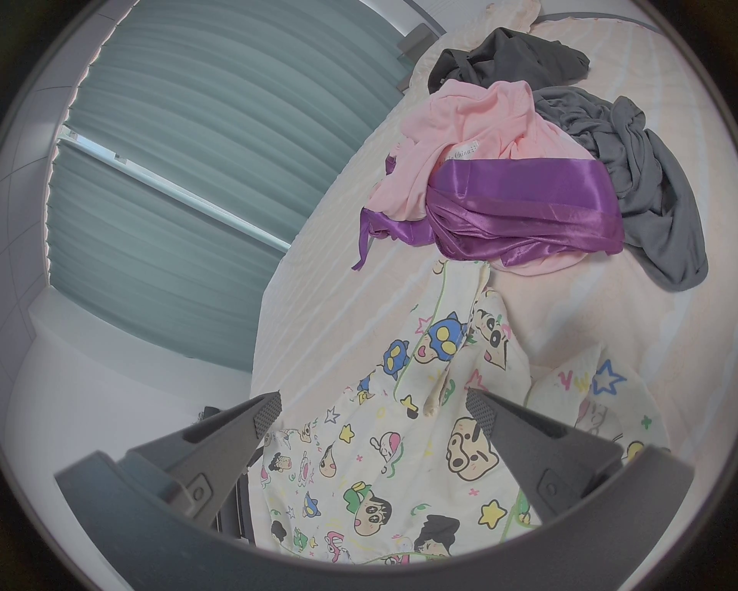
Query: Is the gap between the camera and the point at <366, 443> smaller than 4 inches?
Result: no
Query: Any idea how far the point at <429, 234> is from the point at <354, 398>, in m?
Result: 0.229 metres
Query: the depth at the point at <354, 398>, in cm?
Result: 23.6 centimetres
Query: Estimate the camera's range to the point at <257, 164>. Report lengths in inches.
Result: 40.1 inches
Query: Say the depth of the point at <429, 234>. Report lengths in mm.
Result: 241 millimetres
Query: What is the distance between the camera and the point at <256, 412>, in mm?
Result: 68 millimetres
